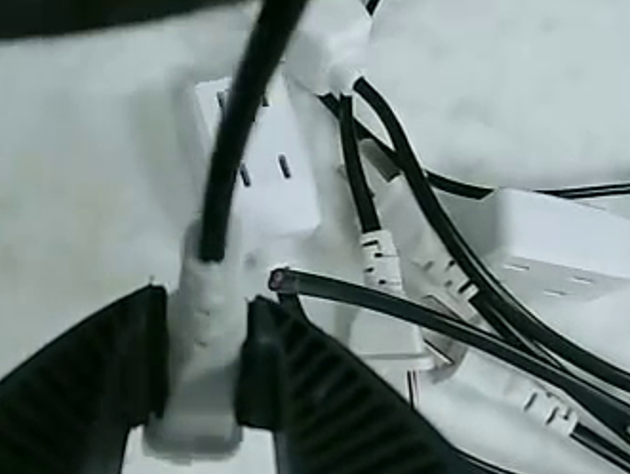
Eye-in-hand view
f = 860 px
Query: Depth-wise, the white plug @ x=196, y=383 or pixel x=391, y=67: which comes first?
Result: The white plug @ x=196, y=383.
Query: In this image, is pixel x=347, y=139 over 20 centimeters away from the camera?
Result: Yep.
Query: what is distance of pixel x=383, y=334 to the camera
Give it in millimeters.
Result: 245 millimeters.
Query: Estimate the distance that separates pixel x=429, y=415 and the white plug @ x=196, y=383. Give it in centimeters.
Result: 12.8 centimeters.
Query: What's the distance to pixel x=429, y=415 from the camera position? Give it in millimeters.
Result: 242 millimeters.
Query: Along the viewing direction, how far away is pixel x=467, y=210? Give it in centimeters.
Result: 24.7 centimeters.
